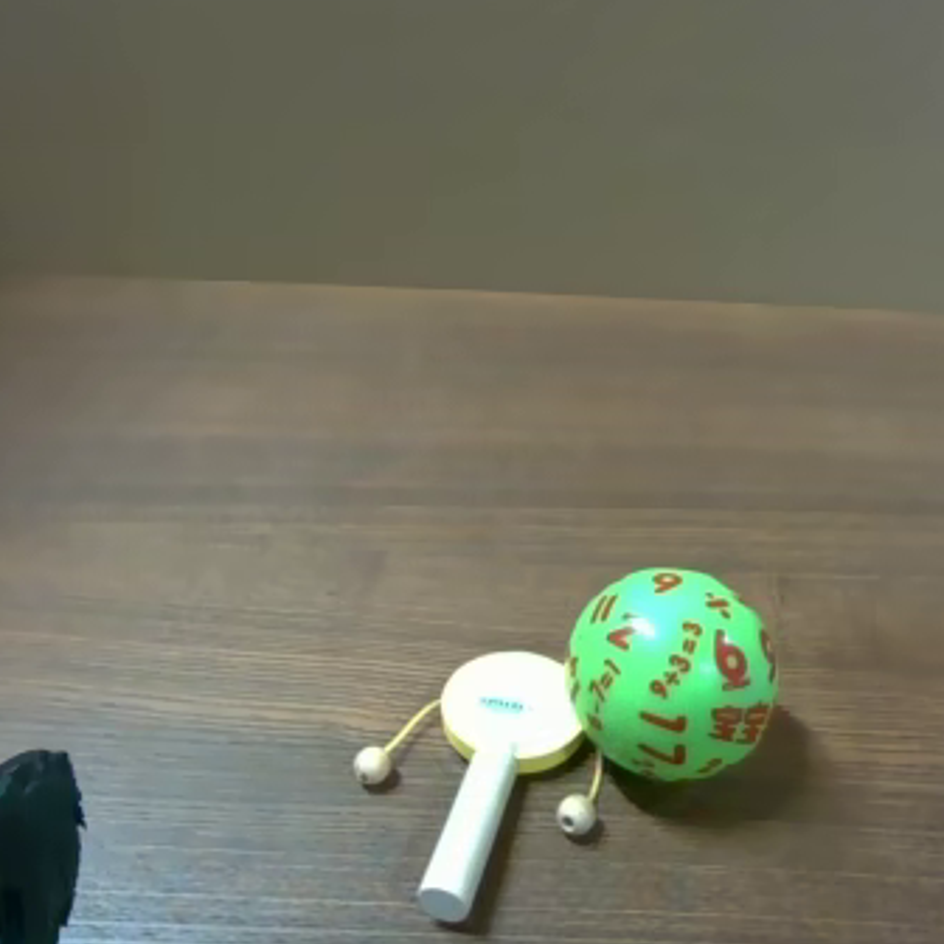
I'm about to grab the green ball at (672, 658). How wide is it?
6.1 centimetres.

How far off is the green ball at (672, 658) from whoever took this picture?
26.2 centimetres.

